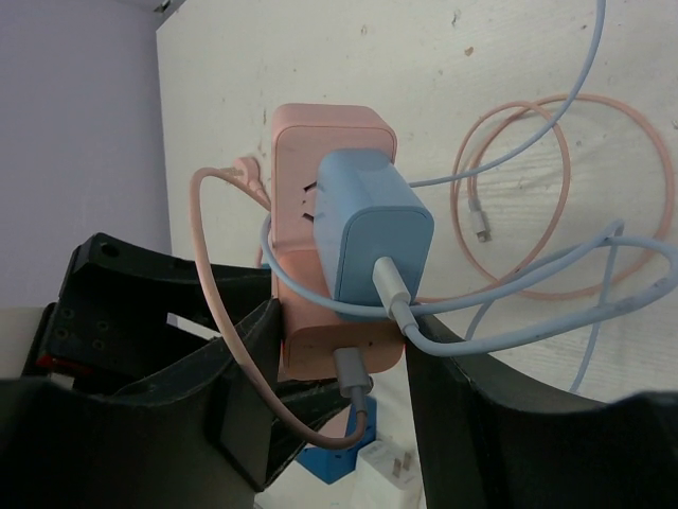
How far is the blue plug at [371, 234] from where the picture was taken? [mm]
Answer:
114 millimeters
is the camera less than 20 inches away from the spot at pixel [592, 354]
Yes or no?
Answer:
yes
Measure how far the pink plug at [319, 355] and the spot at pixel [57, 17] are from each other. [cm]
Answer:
75.0 centimeters
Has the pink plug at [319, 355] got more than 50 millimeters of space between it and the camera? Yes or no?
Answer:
yes
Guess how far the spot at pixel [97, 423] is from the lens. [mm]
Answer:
44 millimeters
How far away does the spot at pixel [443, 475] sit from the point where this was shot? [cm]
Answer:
8.9 centimeters
